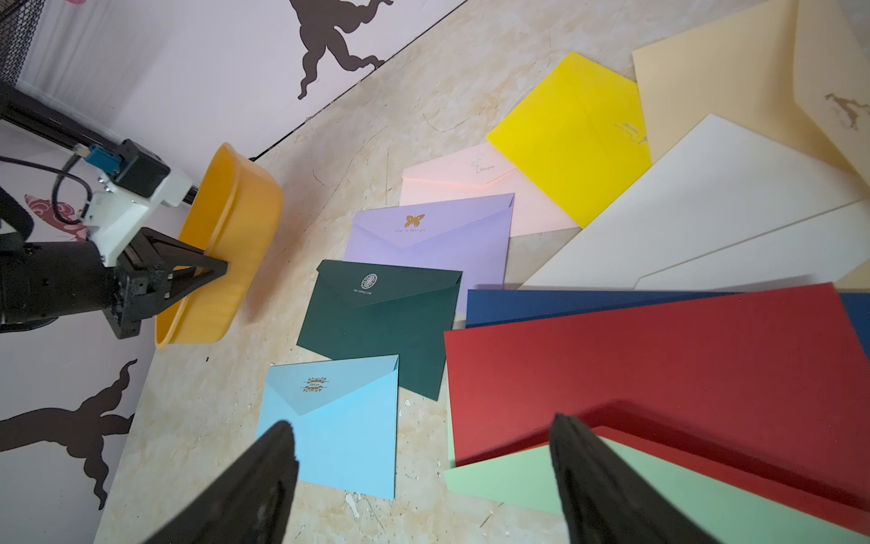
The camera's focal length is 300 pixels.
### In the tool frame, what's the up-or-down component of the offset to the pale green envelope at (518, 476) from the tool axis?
Down by 12.5 cm

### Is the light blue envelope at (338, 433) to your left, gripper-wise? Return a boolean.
True

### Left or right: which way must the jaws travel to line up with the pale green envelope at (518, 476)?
Right

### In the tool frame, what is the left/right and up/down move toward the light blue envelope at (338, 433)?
Left by 9.0 cm; down by 20.0 cm

